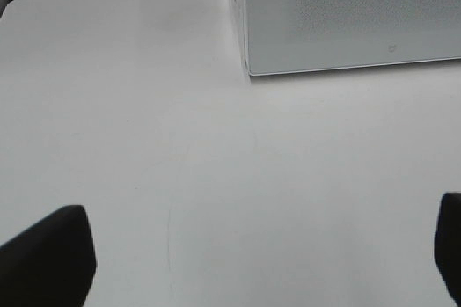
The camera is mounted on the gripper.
I want to know how far the white box-shaped microwave oven at pixel column 382, row 3 is from the camera. Reply in plain English.
Along the camera's viewing axis, the white box-shaped microwave oven at pixel column 382, row 3 is 48 centimetres out.
Would you say the white box-shaped microwave oven at pixel column 382, row 3 is left or right of the gripper? Reply in plain English.
Aligning the TCP with the white box-shaped microwave oven at pixel column 382, row 3 requires a shift to the right.
